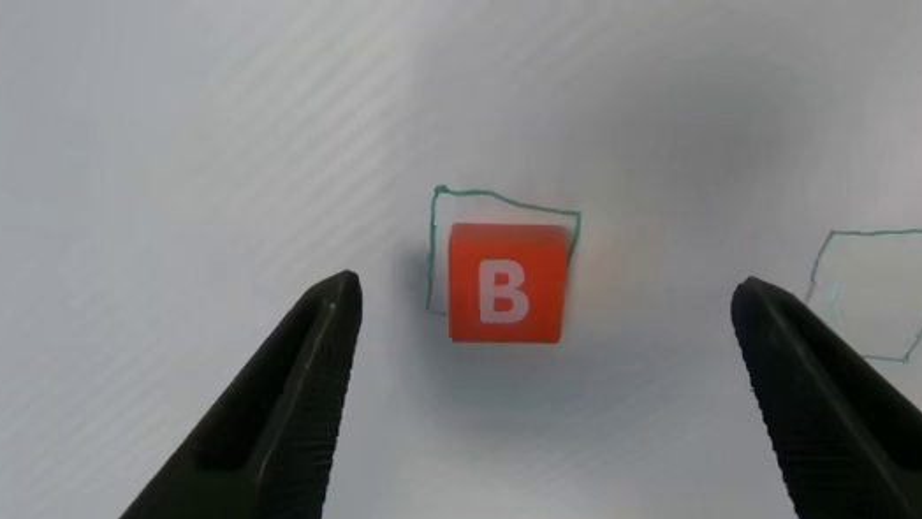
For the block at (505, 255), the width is 3.0 centimeters.
